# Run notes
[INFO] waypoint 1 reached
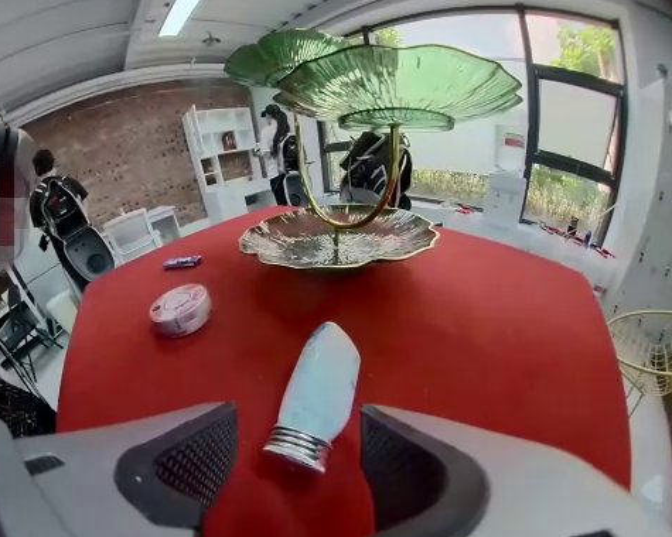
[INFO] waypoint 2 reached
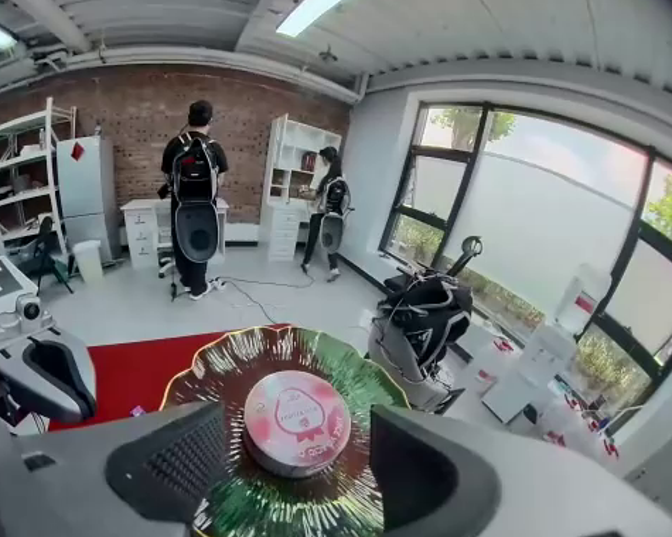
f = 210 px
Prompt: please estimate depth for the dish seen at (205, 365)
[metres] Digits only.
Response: 0.125

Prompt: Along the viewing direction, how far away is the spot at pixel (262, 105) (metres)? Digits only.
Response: 2.532

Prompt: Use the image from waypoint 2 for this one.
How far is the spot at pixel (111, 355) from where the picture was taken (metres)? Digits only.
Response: 0.300

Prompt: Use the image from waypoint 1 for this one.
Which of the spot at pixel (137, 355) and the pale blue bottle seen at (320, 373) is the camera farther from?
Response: spot at pixel (137, 355)

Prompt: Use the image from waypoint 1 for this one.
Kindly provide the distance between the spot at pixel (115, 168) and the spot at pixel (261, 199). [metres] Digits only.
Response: 2.263

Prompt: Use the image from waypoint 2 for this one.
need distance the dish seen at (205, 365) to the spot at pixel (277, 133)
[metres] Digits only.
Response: 3.139

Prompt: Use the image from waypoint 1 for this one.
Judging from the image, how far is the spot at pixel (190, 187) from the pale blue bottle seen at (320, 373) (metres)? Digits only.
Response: 3.561

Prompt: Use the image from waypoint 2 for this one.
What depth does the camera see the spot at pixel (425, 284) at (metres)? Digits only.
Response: 0.648

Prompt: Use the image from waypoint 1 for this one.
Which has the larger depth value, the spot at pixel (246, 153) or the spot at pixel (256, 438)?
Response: spot at pixel (246, 153)

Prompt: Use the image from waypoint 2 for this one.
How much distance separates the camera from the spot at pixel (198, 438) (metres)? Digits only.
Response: 0.054

